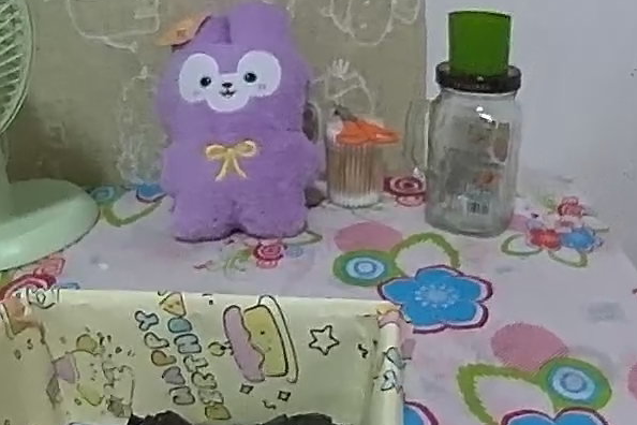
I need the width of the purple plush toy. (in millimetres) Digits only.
122
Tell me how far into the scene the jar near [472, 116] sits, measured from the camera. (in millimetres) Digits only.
502
